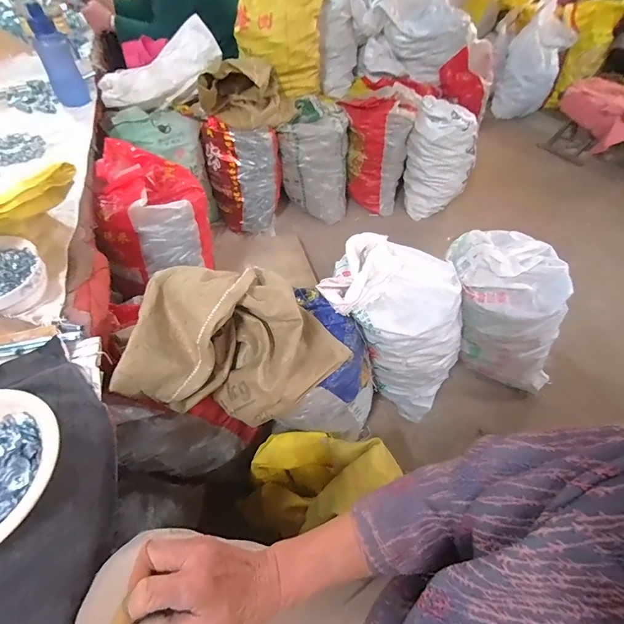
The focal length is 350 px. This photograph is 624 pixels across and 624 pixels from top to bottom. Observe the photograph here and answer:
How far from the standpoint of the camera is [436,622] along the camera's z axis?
0.754 feet

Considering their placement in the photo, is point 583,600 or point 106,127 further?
point 106,127

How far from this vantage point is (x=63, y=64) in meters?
0.972

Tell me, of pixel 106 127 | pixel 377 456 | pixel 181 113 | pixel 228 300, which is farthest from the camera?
pixel 181 113

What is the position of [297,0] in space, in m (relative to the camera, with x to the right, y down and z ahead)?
(-0.051, -1.099, 1.231)

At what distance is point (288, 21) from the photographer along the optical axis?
1178mm

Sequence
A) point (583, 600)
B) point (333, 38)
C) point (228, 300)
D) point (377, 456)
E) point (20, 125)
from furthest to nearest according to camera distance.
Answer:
point (333, 38)
point (20, 125)
point (377, 456)
point (228, 300)
point (583, 600)

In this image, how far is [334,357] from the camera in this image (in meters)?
0.641

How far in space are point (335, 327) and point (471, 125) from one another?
117.4cm

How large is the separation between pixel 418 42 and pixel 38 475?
1.805 meters

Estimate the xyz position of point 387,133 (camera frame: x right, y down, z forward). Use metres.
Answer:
(0.292, -0.693, 1.351)

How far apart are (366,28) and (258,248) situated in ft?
3.406

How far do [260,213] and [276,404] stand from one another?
100.1 cm

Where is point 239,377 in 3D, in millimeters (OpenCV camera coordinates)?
(-125, 112, 598)

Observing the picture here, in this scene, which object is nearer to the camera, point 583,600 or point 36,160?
point 583,600

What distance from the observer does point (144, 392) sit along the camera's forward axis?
0.532 m

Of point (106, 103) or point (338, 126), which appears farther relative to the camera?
point (338, 126)

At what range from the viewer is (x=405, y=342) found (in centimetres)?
72.4

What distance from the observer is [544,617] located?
181mm

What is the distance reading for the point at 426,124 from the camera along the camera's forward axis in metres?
1.366

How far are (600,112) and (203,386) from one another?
258.5cm

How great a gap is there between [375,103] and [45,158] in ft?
3.569

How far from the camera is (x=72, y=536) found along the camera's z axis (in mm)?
361
